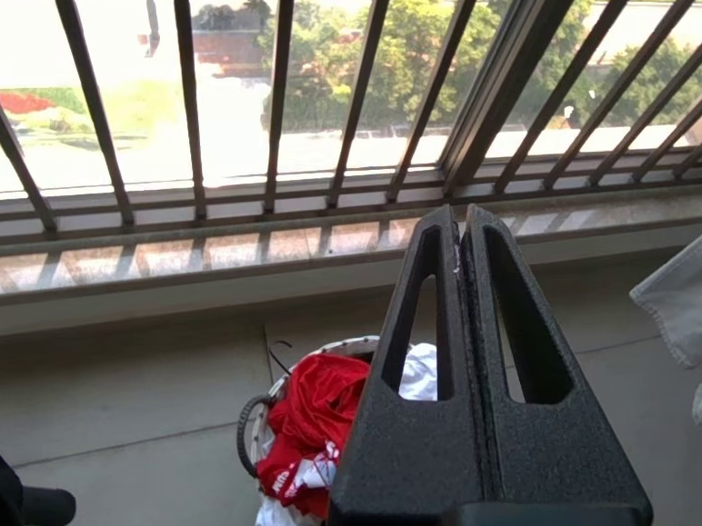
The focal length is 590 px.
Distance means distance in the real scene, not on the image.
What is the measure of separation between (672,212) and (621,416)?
1.820ft

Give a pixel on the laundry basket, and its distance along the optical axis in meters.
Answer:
[251,428], 1.031 meters

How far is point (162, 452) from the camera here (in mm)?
1328

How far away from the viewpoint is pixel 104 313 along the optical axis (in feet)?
4.254

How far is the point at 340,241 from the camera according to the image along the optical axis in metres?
1.294

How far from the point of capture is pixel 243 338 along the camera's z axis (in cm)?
145.4

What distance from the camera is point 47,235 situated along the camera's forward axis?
1138 millimetres

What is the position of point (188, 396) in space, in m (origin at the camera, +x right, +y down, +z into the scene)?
(-0.366, 0.303, 1.380)

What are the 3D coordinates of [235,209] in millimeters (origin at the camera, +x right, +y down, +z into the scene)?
(-234, -109, 1222)

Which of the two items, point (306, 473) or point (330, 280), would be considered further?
point (330, 280)

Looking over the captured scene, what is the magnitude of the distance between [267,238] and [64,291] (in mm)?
393

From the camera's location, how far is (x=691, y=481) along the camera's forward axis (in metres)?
1.430

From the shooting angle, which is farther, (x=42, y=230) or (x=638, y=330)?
(x=638, y=330)

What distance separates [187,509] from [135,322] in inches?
17.33

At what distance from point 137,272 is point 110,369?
1.056ft

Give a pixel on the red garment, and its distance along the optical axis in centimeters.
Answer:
(310, 424), 96.3 centimeters

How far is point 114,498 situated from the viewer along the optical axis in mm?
1275

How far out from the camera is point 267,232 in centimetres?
127.5
